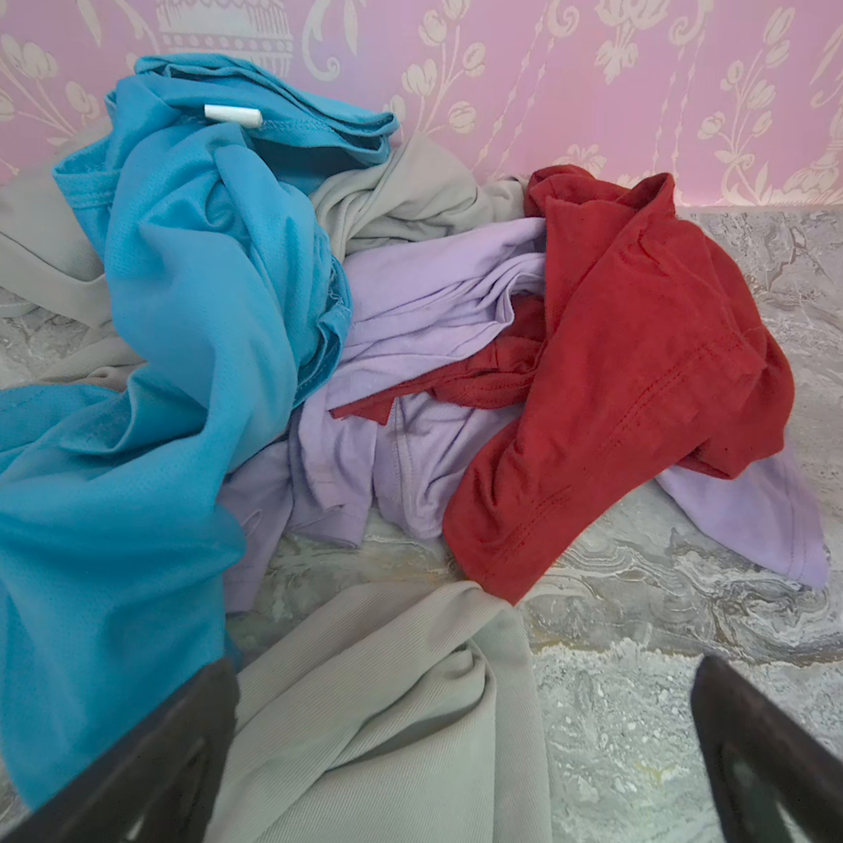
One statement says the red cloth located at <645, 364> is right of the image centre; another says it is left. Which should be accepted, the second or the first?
the first
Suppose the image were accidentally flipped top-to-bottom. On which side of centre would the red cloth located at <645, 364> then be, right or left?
right
